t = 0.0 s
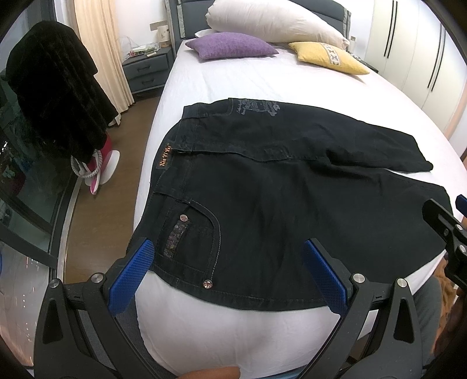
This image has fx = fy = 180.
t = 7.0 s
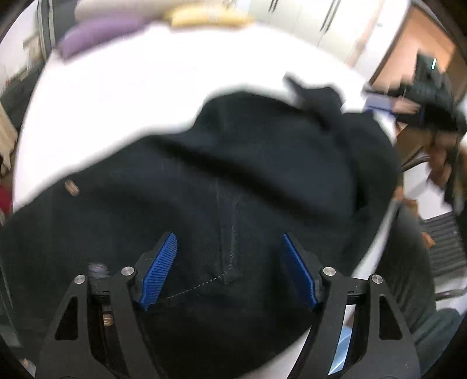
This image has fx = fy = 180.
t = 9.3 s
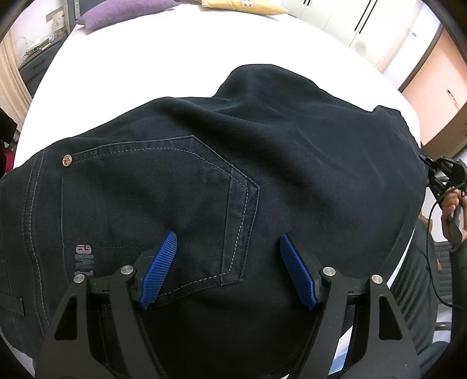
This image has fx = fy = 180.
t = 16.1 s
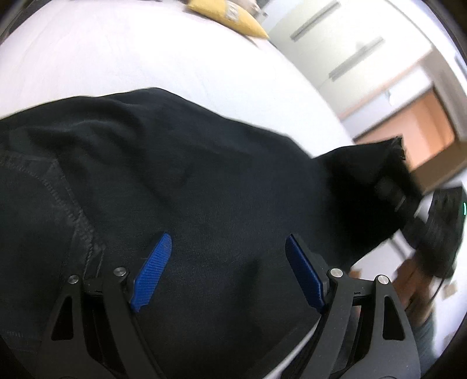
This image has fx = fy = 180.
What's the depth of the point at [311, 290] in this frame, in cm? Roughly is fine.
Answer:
7 cm
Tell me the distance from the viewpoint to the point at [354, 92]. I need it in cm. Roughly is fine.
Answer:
162 cm
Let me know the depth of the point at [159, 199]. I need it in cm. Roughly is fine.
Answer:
13 cm
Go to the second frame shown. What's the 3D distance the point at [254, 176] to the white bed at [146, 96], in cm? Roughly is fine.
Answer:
22 cm
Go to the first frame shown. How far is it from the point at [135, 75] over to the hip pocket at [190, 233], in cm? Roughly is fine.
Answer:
176 cm
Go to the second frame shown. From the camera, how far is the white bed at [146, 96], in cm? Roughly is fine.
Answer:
23 cm
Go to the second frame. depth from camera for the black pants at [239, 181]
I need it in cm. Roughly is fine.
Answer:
14 cm
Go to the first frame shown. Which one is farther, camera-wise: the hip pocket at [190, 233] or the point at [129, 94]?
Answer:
the point at [129, 94]
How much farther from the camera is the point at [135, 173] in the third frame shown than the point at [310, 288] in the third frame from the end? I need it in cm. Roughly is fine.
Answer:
5 cm
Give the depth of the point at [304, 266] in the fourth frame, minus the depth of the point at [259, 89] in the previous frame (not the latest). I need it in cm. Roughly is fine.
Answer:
-7 cm
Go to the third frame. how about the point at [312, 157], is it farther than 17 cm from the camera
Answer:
nope
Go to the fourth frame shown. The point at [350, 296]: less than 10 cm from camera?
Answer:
yep
